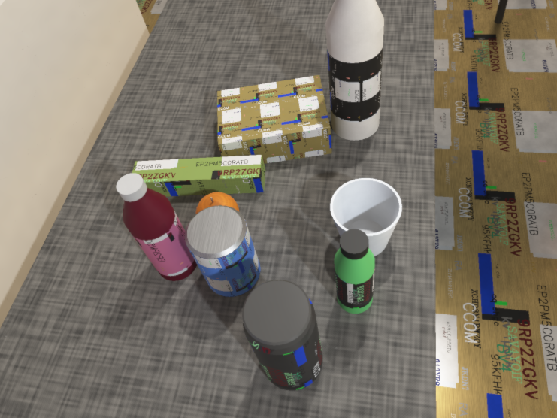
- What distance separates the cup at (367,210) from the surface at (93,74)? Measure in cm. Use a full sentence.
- The distance separating the cup at (367,210) and the surface at (93,74) is roughly 66.3 centimeters.
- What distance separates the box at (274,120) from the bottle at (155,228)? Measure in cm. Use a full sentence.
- The distance separating the box at (274,120) and the bottle at (155,228) is roughly 26.5 centimeters.
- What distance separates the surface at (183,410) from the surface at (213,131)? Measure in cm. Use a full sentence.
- The distance separating the surface at (183,410) and the surface at (213,131) is roughly 44.2 centimeters.
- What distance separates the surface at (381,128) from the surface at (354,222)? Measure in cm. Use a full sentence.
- The distance separating the surface at (381,128) and the surface at (354,222) is roughly 18.6 centimeters.
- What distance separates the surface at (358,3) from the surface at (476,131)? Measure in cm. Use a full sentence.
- The distance separating the surface at (358,3) and the surface at (476,131) is roughly 110.1 centimeters.
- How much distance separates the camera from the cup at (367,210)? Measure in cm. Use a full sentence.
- Seen from the camera, the cup at (367,210) lies at a depth of 66.7 centimeters.
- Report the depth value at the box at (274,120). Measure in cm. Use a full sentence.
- From the viewpoint of this photo, the box at (274,120) is 73.5 centimeters away.
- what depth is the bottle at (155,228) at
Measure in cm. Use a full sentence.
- The bottle at (155,228) sits 56.7 centimeters from the camera.
